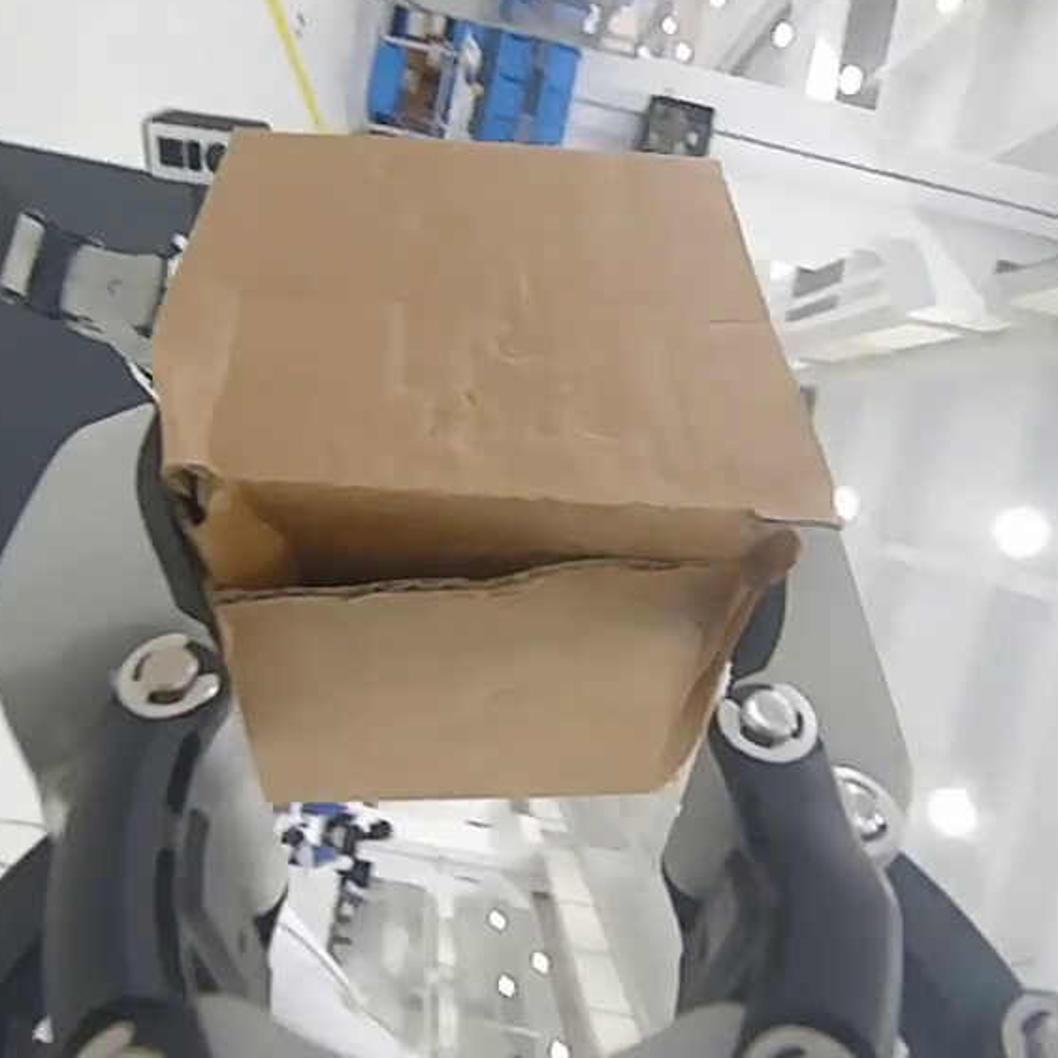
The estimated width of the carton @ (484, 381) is 7.3 cm.
